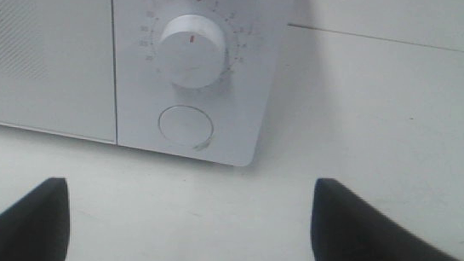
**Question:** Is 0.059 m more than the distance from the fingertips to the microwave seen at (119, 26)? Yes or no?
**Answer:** No

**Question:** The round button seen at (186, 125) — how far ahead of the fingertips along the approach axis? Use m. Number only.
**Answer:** 0.147

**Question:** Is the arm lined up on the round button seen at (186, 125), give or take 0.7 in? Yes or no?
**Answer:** No

